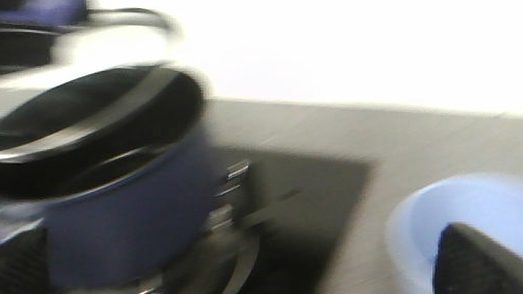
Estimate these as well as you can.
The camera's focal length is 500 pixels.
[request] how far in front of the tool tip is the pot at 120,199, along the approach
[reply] 16 centimeters
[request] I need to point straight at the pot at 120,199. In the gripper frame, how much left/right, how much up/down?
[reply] 7 centimeters left, then 7 centimeters down
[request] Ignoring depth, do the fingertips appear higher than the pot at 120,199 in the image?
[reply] no
